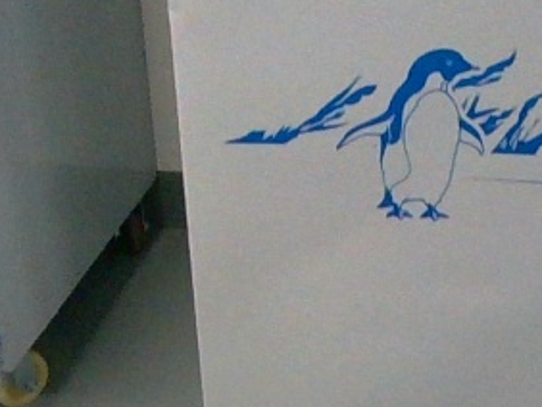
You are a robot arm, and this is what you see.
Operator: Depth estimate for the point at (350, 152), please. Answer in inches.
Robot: I'd estimate 22.0 inches.
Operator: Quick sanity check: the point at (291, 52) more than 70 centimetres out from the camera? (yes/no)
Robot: no
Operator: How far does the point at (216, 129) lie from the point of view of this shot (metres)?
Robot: Roughly 0.570 metres.
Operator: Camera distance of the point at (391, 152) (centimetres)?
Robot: It's about 55.3 centimetres away.
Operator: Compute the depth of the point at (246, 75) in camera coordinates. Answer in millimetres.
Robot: It's roughly 552 millimetres from the lens.
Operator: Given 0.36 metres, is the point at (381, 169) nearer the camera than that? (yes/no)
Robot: no
